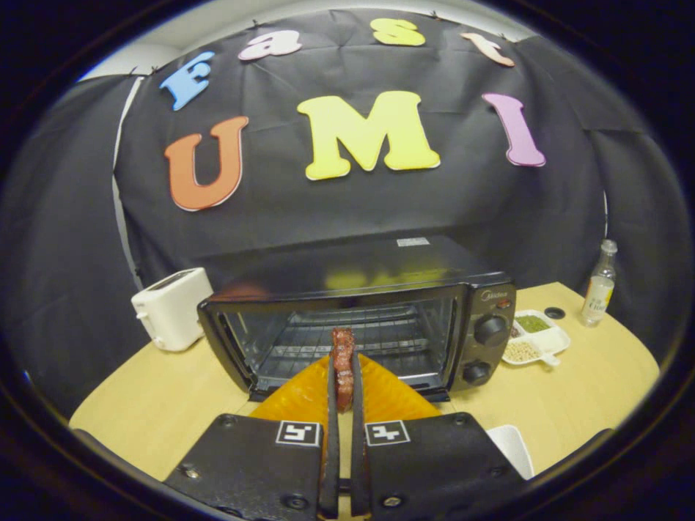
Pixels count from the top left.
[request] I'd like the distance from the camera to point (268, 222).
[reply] 59.8 cm.
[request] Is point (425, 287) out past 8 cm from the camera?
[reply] Yes.
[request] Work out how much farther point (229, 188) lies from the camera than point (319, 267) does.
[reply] 27.1 cm.
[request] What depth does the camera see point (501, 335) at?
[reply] 18.7 cm.
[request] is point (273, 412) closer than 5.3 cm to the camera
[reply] No.
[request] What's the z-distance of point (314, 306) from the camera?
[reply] 21.2 cm.
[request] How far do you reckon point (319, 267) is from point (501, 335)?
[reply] 23.6 cm.
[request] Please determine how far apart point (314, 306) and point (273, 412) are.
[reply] 14.0 cm.
